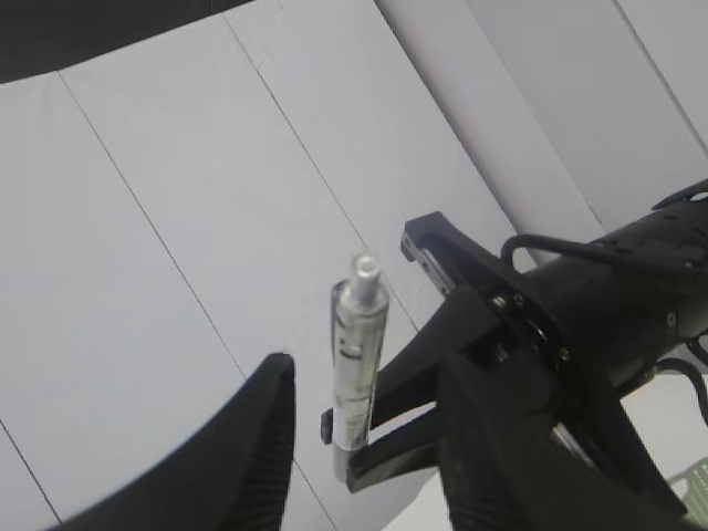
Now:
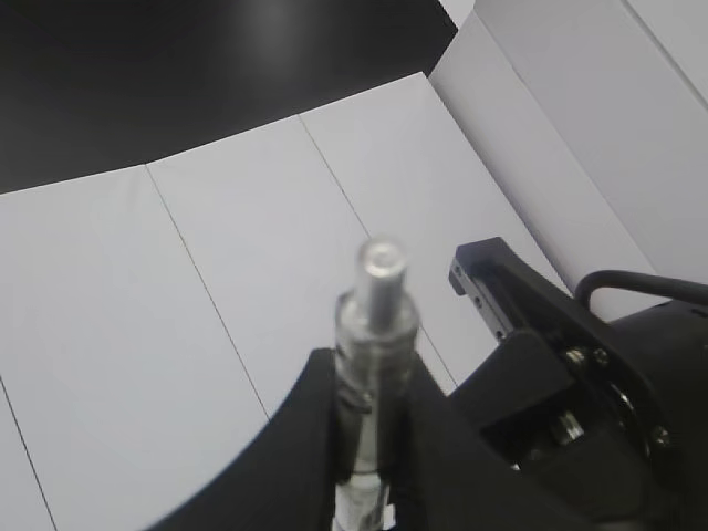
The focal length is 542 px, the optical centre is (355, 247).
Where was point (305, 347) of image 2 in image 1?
[246, 260]
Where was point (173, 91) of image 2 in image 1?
out of view
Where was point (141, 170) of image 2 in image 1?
[54, 79]
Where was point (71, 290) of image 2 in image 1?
out of view
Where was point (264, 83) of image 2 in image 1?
out of view
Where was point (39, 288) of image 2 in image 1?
out of view
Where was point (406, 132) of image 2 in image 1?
[336, 35]
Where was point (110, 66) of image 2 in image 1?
out of view
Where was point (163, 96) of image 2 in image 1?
out of view
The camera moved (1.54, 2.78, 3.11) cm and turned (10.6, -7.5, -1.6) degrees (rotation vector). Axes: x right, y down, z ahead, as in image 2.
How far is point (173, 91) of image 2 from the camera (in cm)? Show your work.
Match in image 1: out of view, so can't triangulate
Depth by eye ≈ 124.7 cm
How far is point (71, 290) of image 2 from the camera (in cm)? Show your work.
Match in image 1: out of view, so can't triangulate
Depth by eye ≈ 95.3 cm
